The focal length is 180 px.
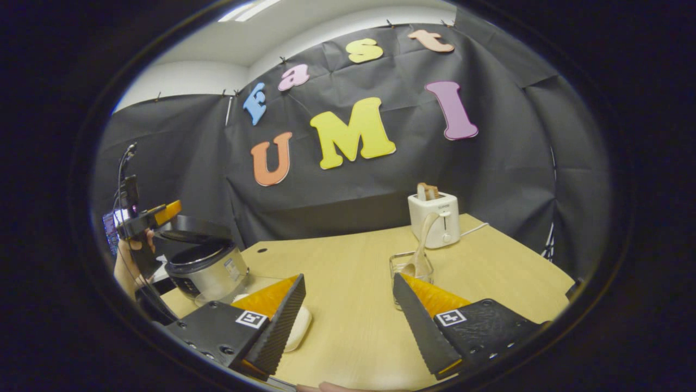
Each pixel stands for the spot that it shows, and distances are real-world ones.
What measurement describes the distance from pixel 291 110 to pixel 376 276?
3.159ft

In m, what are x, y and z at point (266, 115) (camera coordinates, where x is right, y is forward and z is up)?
(-0.479, 0.864, 0.666)

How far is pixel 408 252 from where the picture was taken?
1.650ft

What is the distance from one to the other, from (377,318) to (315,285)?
0.217 metres

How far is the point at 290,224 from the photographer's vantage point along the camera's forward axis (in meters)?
0.938

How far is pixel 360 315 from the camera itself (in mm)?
291

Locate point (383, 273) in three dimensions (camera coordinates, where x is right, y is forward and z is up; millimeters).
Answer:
(99, 435, -180)

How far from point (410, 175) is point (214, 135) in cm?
129.4

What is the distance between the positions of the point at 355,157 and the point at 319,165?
7.01 inches

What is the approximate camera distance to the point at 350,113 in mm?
693

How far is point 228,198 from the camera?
3.394ft

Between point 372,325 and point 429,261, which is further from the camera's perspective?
point 429,261

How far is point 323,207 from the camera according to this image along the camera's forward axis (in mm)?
840

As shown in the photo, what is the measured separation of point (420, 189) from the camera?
58.1 centimetres

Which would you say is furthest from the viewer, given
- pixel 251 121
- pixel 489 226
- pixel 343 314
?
pixel 251 121

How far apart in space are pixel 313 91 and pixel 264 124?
0.371 m

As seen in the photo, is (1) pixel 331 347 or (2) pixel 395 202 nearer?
(1) pixel 331 347

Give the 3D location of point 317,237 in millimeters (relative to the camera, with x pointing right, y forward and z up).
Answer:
(-140, 905, -143)

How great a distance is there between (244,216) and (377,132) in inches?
38.17

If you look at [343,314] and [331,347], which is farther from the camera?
[343,314]

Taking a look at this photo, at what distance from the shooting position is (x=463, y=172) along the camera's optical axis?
59.9 centimetres

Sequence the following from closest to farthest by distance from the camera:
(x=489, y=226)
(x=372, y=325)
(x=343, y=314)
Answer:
(x=372, y=325), (x=343, y=314), (x=489, y=226)

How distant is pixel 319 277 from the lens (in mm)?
479
